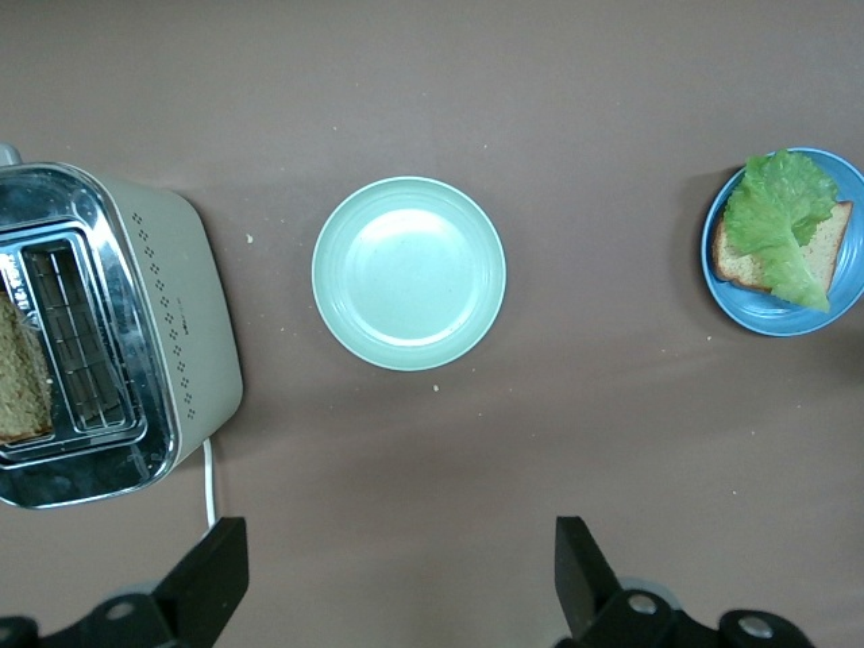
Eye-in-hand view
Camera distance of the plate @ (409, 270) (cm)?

approx. 55.4 cm

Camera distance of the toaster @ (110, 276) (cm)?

approx. 36.9 cm

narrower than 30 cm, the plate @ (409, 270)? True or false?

true

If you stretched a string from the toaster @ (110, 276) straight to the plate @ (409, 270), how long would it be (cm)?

approx. 27.6 cm

